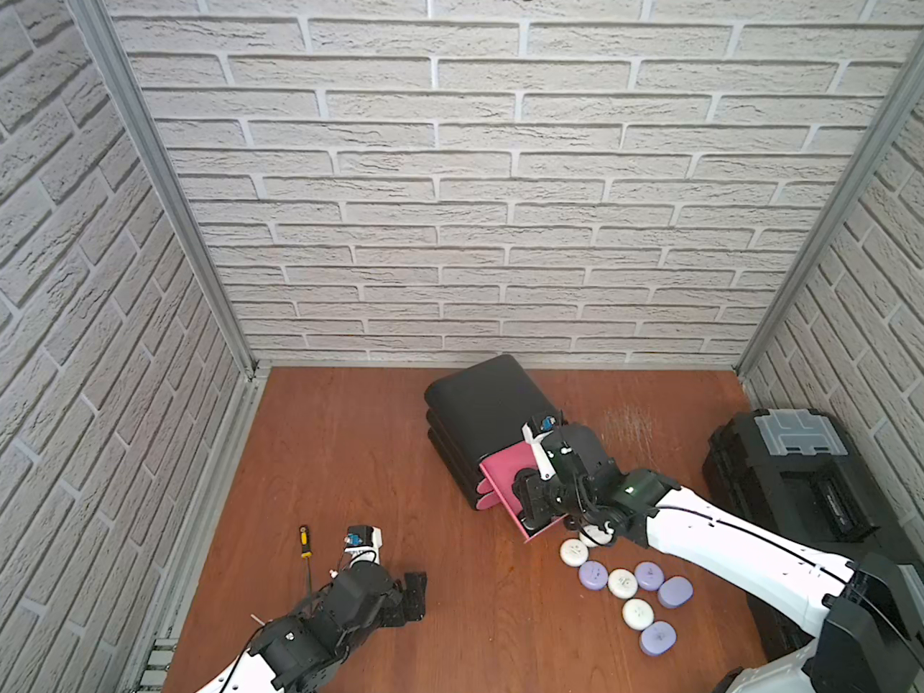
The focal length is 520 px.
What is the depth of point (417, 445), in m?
1.090
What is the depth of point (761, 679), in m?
0.594
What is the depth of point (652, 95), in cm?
81.7
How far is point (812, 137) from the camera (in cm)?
86.8
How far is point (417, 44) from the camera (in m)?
0.765
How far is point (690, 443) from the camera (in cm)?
109.8
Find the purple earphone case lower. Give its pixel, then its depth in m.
(657, 637), 0.826 m
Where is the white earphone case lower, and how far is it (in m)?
(637, 614), 0.853 m
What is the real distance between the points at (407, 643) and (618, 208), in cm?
85.2
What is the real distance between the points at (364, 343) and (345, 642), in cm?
74.5
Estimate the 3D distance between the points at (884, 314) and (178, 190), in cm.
121.8
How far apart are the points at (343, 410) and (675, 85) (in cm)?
85.2
